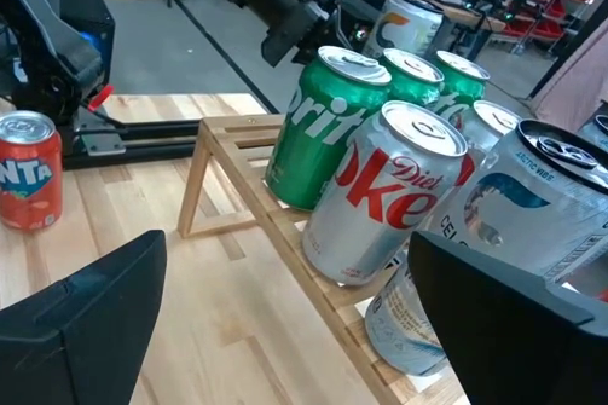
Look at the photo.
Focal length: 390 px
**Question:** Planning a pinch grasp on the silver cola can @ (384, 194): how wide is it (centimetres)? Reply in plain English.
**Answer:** Roughly 5.9 centimetres.

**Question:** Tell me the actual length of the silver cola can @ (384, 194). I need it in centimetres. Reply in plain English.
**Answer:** Somewhere around 13.0 centimetres.

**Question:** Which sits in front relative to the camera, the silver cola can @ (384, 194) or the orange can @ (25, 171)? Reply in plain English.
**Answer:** Closer: the silver cola can

